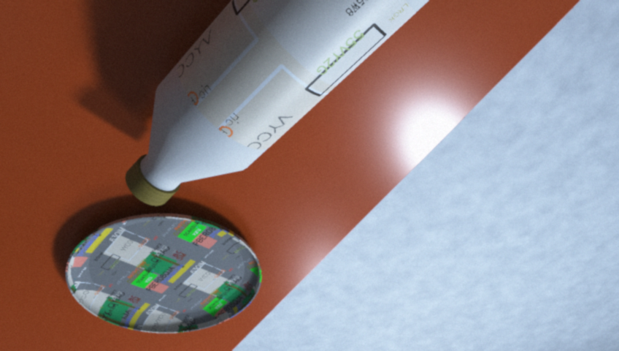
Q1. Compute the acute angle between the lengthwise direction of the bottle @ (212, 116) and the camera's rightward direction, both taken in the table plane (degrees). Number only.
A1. 44

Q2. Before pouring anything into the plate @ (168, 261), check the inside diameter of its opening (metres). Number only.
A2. 0.15

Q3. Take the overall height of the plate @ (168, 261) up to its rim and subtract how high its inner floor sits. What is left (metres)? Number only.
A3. 0.01

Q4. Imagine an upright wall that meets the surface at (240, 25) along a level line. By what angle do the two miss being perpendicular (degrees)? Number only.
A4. 57

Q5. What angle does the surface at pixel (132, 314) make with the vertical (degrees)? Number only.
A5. 70

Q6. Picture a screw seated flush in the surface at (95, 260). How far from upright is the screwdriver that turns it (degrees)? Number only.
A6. 0

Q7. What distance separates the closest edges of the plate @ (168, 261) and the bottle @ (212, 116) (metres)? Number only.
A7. 0.04

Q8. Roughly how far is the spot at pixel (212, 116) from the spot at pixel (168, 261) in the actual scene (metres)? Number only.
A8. 0.20

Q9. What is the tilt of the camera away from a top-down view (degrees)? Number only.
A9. 41

